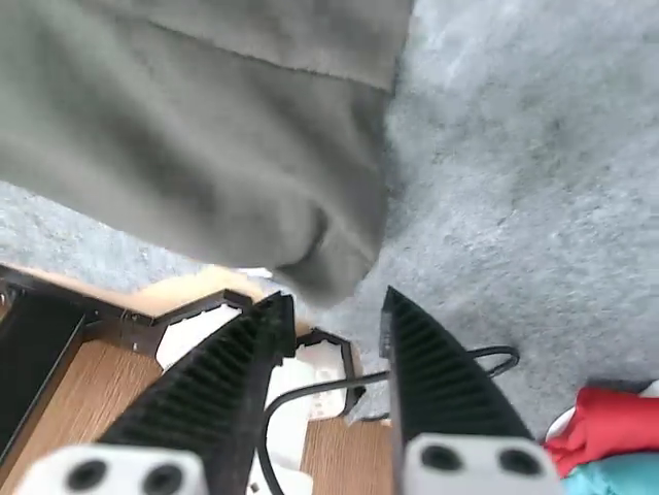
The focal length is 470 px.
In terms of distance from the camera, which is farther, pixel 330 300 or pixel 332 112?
pixel 330 300

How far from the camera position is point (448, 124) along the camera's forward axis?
0.14 metres

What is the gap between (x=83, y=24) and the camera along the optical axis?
0.433ft

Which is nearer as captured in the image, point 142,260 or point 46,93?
point 46,93

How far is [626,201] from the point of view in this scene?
0.493ft

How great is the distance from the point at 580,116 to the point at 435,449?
0.337 feet

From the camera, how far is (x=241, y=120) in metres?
0.15

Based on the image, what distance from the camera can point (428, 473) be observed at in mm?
72

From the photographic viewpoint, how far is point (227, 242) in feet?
0.57

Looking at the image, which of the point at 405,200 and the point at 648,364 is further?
the point at 648,364

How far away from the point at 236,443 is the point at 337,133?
0.09m

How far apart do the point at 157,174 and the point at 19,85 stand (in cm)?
4.9

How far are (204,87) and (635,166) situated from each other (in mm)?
132

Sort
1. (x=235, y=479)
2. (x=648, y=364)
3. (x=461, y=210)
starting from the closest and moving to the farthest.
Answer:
(x=235, y=479), (x=461, y=210), (x=648, y=364)

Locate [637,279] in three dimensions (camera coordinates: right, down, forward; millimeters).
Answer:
(118, 14, 176)

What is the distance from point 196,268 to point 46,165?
2.83 inches

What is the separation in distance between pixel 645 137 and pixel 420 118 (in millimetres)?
64

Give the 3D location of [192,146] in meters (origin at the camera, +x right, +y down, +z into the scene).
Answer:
(-0.045, -0.032, 0.159)

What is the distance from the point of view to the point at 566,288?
0.18 meters

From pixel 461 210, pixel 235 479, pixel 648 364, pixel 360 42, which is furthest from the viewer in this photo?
pixel 648 364

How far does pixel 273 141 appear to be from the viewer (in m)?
0.15

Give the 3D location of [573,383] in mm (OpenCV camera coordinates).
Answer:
(125, 71, 236)

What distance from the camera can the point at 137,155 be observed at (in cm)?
15.9
